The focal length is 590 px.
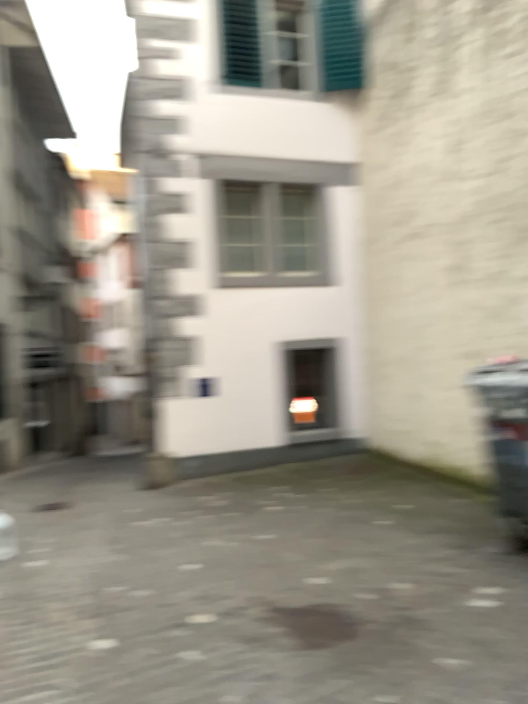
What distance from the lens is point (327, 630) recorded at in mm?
3232

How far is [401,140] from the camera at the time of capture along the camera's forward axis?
2.19m

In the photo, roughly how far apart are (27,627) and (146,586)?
2.61 ft

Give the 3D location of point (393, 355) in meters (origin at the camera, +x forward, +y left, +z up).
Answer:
(2.21, -0.48, -0.02)

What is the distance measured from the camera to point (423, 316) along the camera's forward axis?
1.85 metres

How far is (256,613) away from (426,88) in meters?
2.96

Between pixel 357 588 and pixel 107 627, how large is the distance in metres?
1.55

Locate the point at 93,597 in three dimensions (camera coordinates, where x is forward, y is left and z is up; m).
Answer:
(4.11, 1.19, -1.71)

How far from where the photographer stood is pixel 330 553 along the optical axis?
175 inches

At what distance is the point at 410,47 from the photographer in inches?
92.2

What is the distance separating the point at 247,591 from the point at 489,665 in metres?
1.64

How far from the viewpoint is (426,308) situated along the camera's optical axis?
181 centimetres

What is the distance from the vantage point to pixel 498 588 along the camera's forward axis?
349 cm

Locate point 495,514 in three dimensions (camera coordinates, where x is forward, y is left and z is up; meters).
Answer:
(4.58, -1.77, -1.27)

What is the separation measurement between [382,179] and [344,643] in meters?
2.31

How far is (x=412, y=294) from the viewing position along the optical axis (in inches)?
76.1

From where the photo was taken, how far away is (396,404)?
2174mm
